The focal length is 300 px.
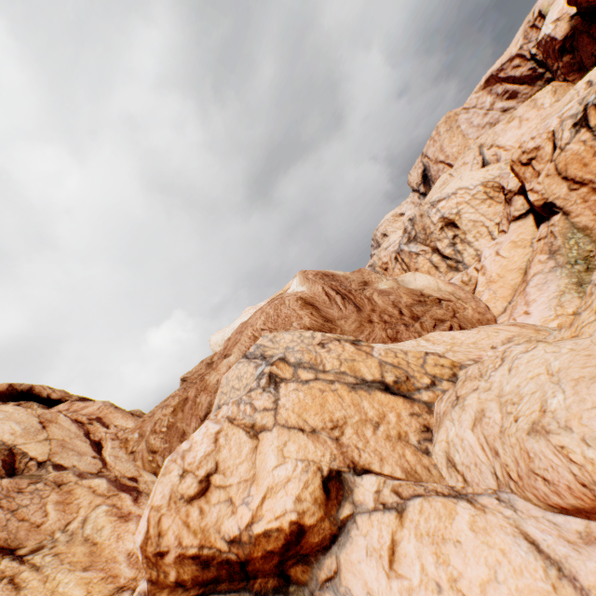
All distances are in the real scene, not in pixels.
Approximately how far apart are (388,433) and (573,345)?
4587mm

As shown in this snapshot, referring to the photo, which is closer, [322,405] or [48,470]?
[322,405]

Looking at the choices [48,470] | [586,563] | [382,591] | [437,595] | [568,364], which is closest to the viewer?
[586,563]

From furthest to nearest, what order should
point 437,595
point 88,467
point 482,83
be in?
point 482,83 > point 88,467 > point 437,595

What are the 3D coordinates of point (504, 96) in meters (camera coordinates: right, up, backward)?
(48.02, 46.94, -69.38)

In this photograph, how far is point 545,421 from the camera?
4.92 metres

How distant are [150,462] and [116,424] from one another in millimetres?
6335

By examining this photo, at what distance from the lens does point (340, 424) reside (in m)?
8.06

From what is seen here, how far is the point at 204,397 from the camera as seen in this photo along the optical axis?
14672 mm

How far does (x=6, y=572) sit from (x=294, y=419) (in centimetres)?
816

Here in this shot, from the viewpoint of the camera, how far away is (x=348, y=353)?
10617mm

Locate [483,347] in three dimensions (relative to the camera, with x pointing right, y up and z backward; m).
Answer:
(8.72, -2.34, -13.98)

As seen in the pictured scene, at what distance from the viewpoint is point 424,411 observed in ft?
29.1

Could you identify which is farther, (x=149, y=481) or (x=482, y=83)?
(x=482, y=83)

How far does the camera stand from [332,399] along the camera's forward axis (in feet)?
28.6

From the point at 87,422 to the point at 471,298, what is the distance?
26.1m

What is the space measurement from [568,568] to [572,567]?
5 centimetres

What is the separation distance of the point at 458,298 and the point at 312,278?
10633mm

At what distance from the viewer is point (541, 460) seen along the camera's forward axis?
4871mm

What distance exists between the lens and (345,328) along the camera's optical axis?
15.7 meters

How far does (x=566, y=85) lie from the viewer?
137 feet

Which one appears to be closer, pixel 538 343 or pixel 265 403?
pixel 538 343

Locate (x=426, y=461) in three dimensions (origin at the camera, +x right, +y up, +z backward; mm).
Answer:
(3256, -4126, -7523)
